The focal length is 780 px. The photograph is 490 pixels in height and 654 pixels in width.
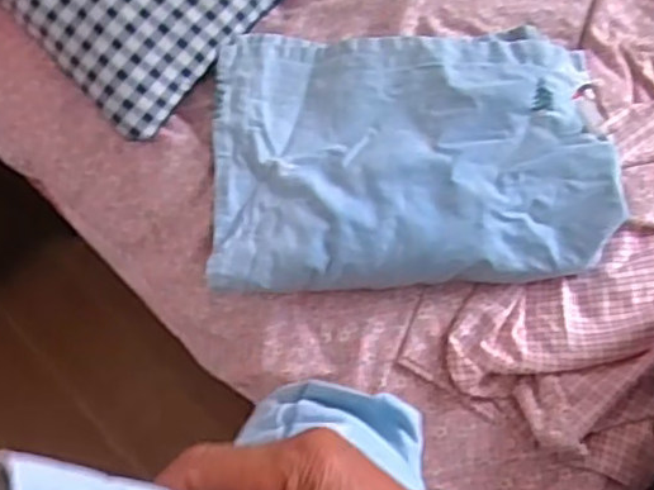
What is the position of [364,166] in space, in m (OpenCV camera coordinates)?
(0.034, -0.071, 0.707)

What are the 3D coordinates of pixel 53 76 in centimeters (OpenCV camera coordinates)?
(-27.0, -16.7, 79.9)

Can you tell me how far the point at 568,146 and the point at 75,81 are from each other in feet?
1.52

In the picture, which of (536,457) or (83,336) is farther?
(83,336)

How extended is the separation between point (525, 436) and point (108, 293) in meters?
0.75

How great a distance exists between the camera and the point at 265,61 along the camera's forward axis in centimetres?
76.9

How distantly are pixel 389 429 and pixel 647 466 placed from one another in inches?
11.61

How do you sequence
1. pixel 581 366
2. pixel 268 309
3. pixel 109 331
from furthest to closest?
pixel 109 331 → pixel 268 309 → pixel 581 366

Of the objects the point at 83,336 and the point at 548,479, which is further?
the point at 83,336

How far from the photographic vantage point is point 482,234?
2.202 feet

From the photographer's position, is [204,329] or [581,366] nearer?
[581,366]

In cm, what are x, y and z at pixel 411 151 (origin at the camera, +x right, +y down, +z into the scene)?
(7.6, -8.5, 70.6)

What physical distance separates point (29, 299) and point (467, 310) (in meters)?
0.80

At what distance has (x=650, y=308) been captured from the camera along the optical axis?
674 mm

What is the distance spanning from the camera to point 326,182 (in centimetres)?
70.5

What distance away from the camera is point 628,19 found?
775 mm

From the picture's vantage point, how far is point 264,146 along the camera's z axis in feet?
2.44

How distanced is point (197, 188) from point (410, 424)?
36.5 cm

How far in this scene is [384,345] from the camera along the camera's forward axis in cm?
70.4

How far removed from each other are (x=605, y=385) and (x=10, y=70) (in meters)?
0.65

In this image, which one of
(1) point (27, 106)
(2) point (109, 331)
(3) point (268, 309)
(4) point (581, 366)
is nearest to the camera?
(4) point (581, 366)

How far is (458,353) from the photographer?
2.230 feet

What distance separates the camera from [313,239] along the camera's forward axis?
68.3cm
